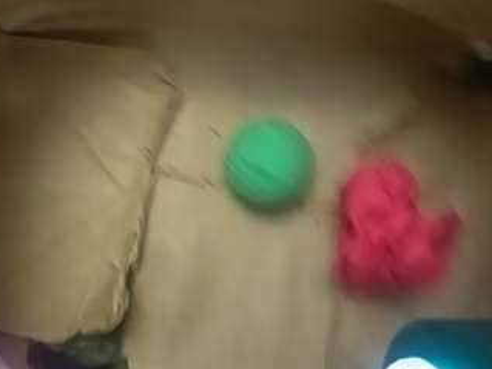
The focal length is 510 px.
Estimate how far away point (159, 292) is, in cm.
25.7
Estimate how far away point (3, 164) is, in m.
0.272
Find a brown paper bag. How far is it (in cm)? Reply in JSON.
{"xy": [16, 169], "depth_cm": 27.1}
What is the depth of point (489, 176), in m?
0.242
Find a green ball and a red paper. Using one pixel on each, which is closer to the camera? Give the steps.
Green ball: at (269, 162), depth ≈ 22.6 cm
Red paper: at (392, 227), depth ≈ 20.4 cm
Compare the depths: 20.4 < 22.6
Closer to the camera: red paper
